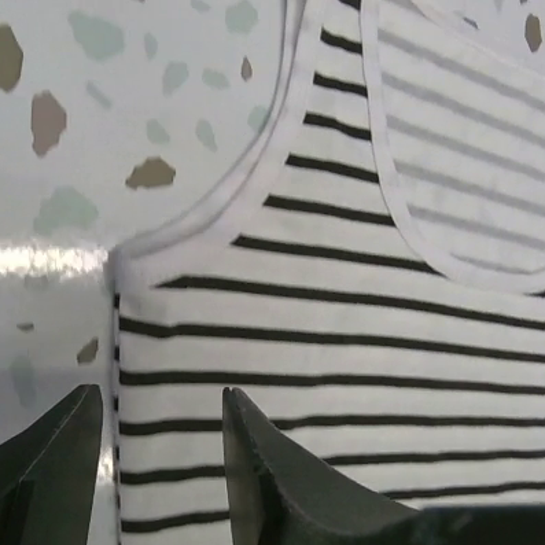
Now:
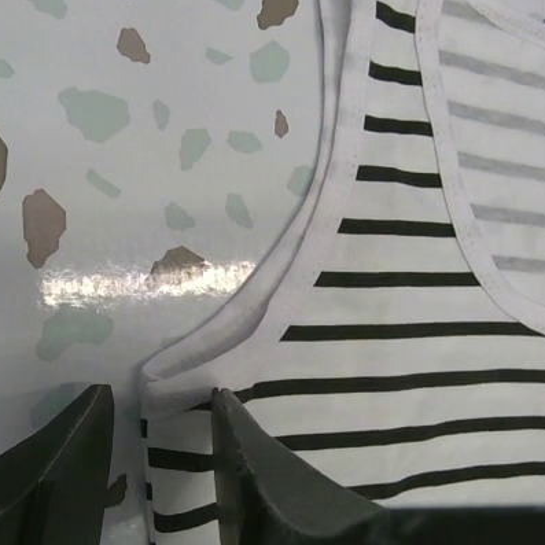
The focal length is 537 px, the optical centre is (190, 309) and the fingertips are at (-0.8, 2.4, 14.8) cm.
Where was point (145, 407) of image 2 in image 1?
[119, 282]
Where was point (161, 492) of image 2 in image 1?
[127, 354]
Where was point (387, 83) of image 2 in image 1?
[335, 48]
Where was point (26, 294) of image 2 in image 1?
[29, 177]
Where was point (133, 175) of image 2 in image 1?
[124, 92]
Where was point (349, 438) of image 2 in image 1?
[281, 336]
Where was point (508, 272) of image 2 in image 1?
[419, 220]
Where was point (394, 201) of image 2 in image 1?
[332, 146]
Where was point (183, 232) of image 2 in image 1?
[160, 145]
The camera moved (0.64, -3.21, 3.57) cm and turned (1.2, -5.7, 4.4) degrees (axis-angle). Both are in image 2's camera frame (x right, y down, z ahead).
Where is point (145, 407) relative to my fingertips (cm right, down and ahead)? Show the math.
Same point in image 1: (119, 282)
Lens distortion: small
Without the rotation = (119, 282) rotated by (-1.2, 5.7, -4.4) degrees = (171, 297)
Parallax in y = 297 - 407 = -110 px
Pixels from centre = 297 - 309 = -12 px
Depth = (focal length × move down - pixels from centre × move ahead) / parallax = (537 × (-3.21) - (-12) × 3.57) / (-110) = (-1723.77 - (-42.84)) / (-110) = -1680.93 / (-110) = 15.3 cm
Right of the camera = (x - centre x) × depth / focal length = (145 - 190) × 15.3 / 537 = -1.3 cm
Down from the camera = (y - centre y) × depth / focal length = (407 - 309) × 15.3 / 537 = 2.8 cm
From the fingertips = (right, down, depth) - fingertips = (-1.3, 2.8, 15.3) - (-0.8, 2.4, 14.8) = (-0.5, 0.4, 0.5) cm
Would the fingertips close on that exact spot? yes
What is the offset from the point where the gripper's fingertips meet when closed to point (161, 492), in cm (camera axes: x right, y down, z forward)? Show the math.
Same point in image 1: (127, 354)
Lens distortion: small
Without the rotation = (127, 354) rotated by (-1.2, 5.7, -4.4) degrees = (185, 368)
Parallax in y = 368 - 492 = -124 px
Pixels from centre = 368 - 309 = 59 px
Depth = (focal length × move down - pixels from centre × move ahead) / parallax = (537 × (-3.21) - 59 × 3.57) / (-124) = (-1723.77 - 210.63) / (-124) = -1934.4 / (-124) = 15.6 cm
Right of the camera = (x - centre x) × depth / focal length = (161 - 190) × 15.6 / 537 = -0.8 cm
Down from the camera = (y - centre y) × depth / focal length = (492 - 309) × 15.6 / 537 = 5.3 cm
From the fingertips = (right, down, depth) - fingertips = (-0.8, 5.3, 15.6) - (-0.8, 2.4, 14.8) = (0.0, 2.9, 0.8) cm
Would the fingertips close on that exact spot? no
